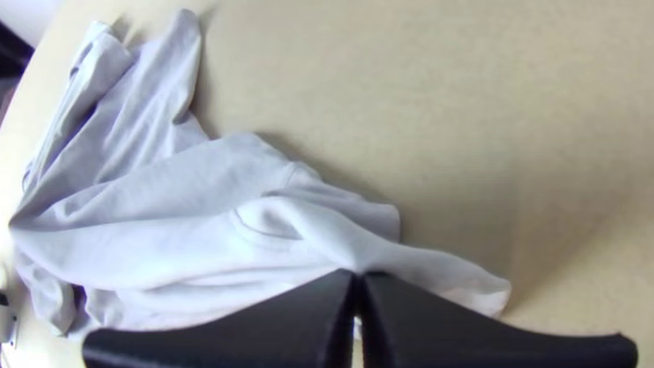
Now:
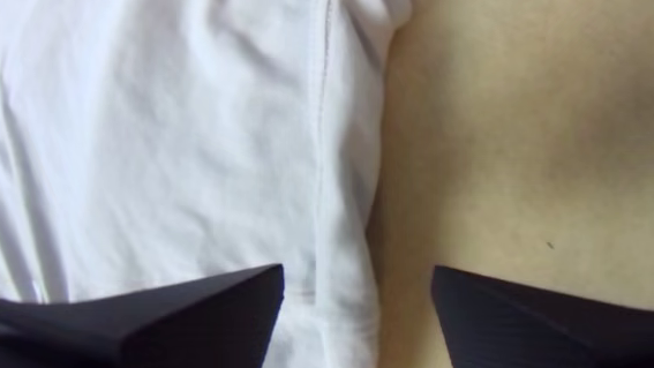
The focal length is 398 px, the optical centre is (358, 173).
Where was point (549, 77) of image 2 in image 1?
[642, 257]
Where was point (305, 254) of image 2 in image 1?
hidden
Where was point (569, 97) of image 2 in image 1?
[649, 270]
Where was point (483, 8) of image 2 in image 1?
[619, 207]
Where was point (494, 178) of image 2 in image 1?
[599, 307]
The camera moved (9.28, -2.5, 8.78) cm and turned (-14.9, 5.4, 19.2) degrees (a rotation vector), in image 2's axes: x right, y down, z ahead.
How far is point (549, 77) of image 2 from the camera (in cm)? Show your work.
Match in image 1: (642, 257)
Lens distortion: too large to triangulate
Depth ≈ 14.0 cm
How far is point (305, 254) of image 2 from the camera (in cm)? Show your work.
Match in image 1: hidden, so can't triangulate
Depth ≈ 16.2 cm
